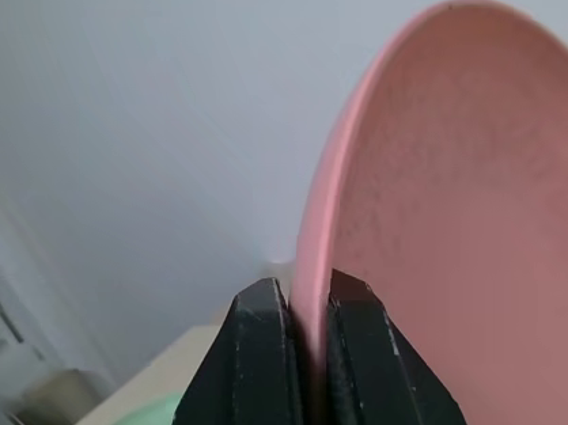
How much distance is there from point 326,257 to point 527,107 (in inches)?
4.93

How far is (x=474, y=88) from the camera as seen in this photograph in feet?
0.516

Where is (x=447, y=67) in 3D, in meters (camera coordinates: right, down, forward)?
(0.042, -0.038, 0.146)

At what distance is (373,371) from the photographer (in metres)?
0.066

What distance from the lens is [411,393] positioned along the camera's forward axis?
65mm

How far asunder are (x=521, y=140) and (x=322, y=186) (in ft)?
0.377

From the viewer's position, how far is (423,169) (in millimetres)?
144

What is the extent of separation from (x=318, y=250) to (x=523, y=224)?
0.124 metres

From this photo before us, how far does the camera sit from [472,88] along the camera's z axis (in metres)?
0.156

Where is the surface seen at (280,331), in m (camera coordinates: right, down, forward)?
(0.000, 0.016, 0.071)

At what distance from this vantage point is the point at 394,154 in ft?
0.443

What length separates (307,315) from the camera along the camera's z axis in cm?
7.7

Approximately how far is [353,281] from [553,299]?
131 millimetres

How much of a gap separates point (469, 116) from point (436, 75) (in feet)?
0.069

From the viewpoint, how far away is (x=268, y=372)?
6.5 centimetres

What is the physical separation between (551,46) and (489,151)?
36mm

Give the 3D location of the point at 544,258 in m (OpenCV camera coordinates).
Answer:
(0.087, 0.016, 0.184)

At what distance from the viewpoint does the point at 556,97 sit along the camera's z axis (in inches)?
7.12
